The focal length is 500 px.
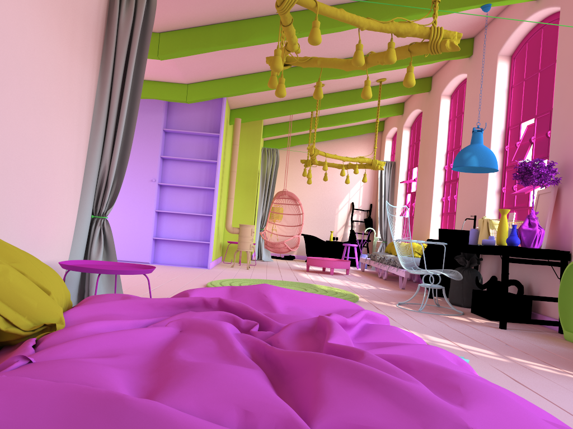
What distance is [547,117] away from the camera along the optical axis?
5.99m

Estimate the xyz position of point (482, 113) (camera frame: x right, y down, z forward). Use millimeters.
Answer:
(2912, -1584, 7367)

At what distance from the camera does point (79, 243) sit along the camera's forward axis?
149 inches

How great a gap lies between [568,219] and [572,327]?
1124 mm

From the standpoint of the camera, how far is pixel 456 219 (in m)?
8.03

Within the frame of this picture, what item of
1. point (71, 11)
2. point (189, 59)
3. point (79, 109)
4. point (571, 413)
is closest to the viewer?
point (571, 413)

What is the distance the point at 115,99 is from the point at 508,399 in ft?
11.7

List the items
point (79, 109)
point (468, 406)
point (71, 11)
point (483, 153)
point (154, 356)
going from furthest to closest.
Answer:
1. point (483, 153)
2. point (79, 109)
3. point (71, 11)
4. point (154, 356)
5. point (468, 406)

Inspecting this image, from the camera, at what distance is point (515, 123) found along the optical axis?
678cm

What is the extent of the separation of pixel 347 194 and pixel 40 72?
11568 mm

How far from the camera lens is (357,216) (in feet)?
46.3

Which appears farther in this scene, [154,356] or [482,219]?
[482,219]

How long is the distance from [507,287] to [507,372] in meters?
1.90

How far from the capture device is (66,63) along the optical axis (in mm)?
3367

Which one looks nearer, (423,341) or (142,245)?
(423,341)

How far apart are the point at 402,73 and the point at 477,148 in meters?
4.08

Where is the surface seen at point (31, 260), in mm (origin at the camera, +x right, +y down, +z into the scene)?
(-1090, 170, 2121)

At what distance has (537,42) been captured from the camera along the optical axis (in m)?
6.39

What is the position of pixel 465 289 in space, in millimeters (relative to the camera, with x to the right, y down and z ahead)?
(2263, 873, 6282)

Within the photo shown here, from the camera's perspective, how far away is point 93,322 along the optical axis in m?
1.64

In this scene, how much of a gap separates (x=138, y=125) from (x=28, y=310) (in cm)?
729

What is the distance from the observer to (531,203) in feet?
45.4

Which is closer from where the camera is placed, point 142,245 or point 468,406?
point 468,406
